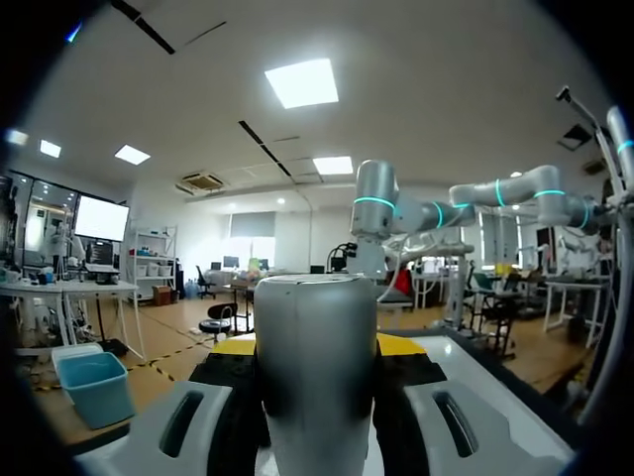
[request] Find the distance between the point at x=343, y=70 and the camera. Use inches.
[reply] Around 53.9 inches
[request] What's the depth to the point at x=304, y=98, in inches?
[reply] Around 66.9 inches
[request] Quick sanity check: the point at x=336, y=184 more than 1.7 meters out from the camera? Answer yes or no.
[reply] Yes
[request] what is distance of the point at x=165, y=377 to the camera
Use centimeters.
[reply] Around 111.3 centimeters
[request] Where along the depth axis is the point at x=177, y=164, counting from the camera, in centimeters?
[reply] Around 279.6 centimeters
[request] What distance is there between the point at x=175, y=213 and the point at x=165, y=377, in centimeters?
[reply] Around 429.5 centimeters
